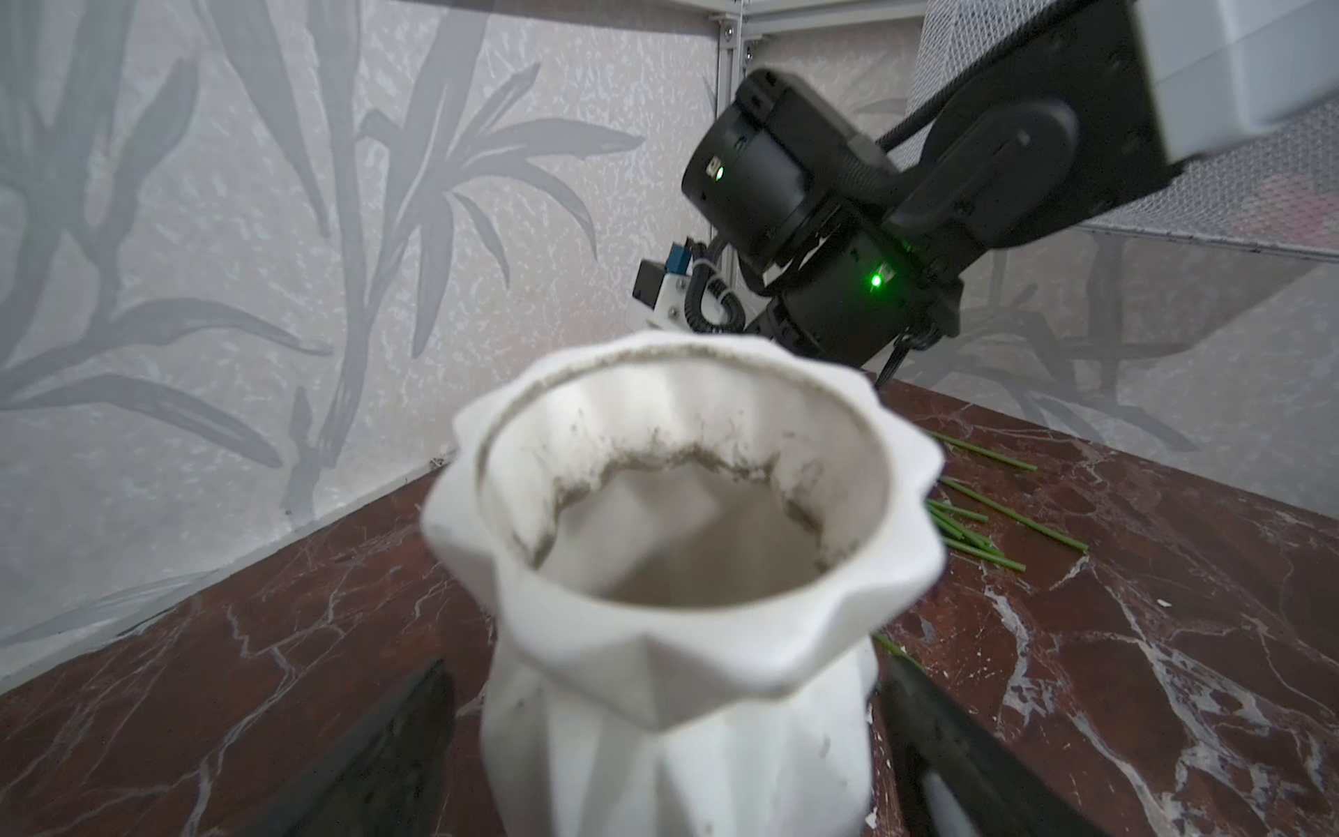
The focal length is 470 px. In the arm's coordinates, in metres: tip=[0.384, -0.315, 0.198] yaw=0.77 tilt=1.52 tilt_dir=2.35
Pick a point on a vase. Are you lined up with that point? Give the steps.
Vase: pixel (724, 646)
Spot straight below the gripper: below the image
Gap right in the image ≈ 0.007 m
Gap up in the image ≈ -0.029 m (measured in the arm's xy plane; from this camera angle, the point appears above the landing spot)
Image right, in the arm's axes = (cos(yaw), sin(yaw)) = (cos(0.77), sin(0.77)) = (0.718, 0.696)
Image up, in the arm's axes = (-sin(yaw), cos(yaw)) = (-0.696, 0.718)
Move = gap right · image right + gap up · image up = 0.007 · (0.718, 0.696) + (-0.029) · (-0.696, 0.718) = (0.025, -0.016) m
Target = tip + move = (0.384, -0.315) + (0.025, -0.016) = (0.409, -0.331) m
Distance to move = √(0.025² + (-0.016)²) = 0.030 m
Lined up (within 0.02 m)? 0.030 ≥ 0.02, so no
